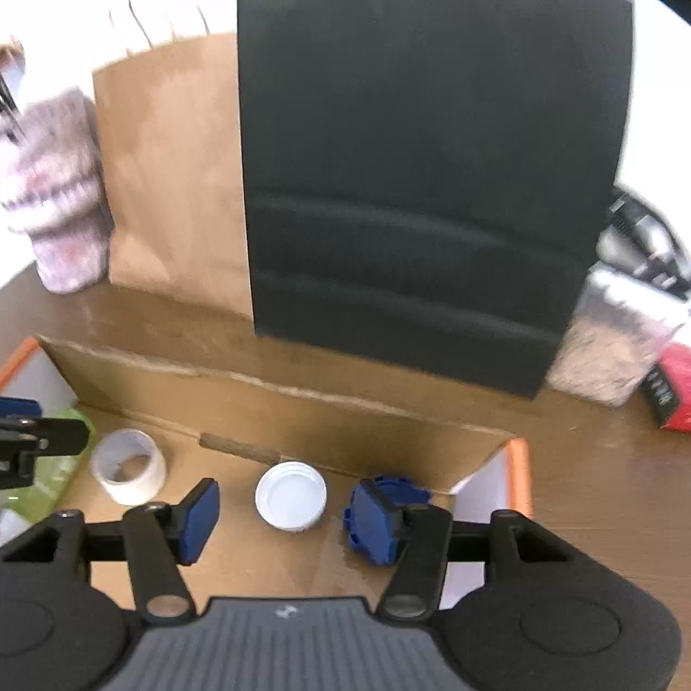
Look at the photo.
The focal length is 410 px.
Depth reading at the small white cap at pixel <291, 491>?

9.2 inches.

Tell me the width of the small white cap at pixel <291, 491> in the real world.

1.6 inches.

